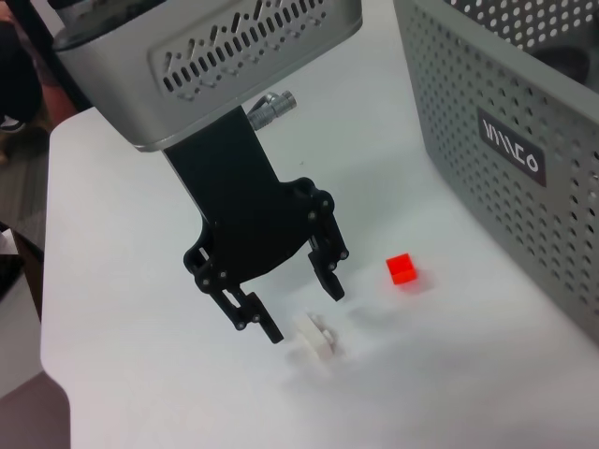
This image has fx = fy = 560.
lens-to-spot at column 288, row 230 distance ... 282 mm
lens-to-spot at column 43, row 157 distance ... 2575 mm
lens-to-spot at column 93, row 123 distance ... 689 mm
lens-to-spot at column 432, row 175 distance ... 439 mm
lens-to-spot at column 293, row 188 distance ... 275 mm
